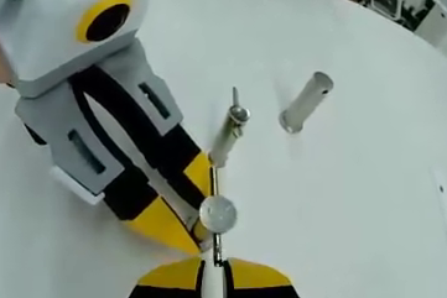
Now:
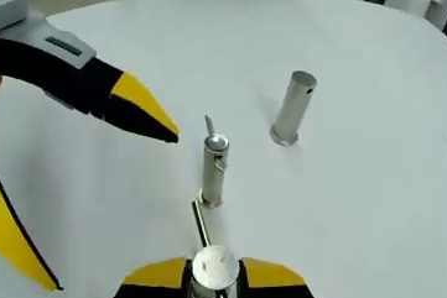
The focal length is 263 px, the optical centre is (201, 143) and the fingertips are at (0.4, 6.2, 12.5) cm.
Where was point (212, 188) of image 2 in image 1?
[221, 151]
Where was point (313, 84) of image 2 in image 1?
[330, 87]
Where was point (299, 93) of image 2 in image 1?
[316, 91]
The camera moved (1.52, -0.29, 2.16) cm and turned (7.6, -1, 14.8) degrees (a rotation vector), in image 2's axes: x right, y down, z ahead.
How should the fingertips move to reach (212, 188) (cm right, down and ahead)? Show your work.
In image 1: (221, 151)
Lens distortion: small
Corrected for the turn = (221, 151) rotated by (-7.6, 1, -14.8) degrees = (232, 180)
Shift in x = 232 - 212 = 20 px
Pixels from centre = 232 - 201 = 31 px
Depth = (focal length × move right - pixels from centre × move ahead) / shift = (263 × 1.52 - 31 × 2.16) / 20 = (399.76 - 66.96) / 20 = 332.8 / 20 = 16.6 cm
Right of the camera = (x - centre x) × depth / focal length = (212 - 201) × 16.6 / 263 = 0.7 cm
Down from the camera = (y - centre y) × depth / focal length = (188 - 143) × 16.6 / 263 = 2.8 cm
Offset = (right, down, depth) - fingertips = (0.7, 2.8, 16.6) - (0.4, 6.2, 12.5) = (0.3, -3.4, 4.1) cm
Between the fingers? no
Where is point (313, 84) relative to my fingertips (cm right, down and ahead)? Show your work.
In image 1: (330, 87)
Lens distortion: too large to triangulate
Depth by eye ≈ 17.1 cm
Right of the camera ≈ 8.0 cm
Down from the camera ≈ -4.1 cm
Offset = (right, down, depth) - fingertips = (8.0, -4.1, 17.1) - (0.4, 6.2, 12.5) = (7.6, -10.3, 4.6) cm
Between the fingers? no
